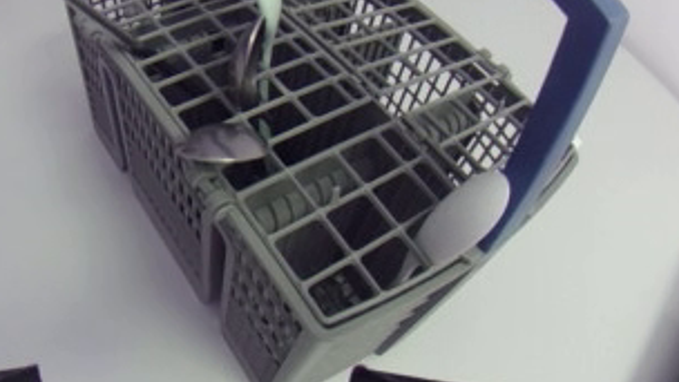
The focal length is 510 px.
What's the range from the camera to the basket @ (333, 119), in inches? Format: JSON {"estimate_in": 7.4}
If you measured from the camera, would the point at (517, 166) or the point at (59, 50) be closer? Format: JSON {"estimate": "point at (517, 166)"}
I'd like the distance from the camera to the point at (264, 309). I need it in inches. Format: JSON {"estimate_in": 6.6}
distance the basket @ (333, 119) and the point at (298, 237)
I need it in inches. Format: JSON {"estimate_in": 2.0}
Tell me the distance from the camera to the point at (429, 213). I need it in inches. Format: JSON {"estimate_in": 6.4}
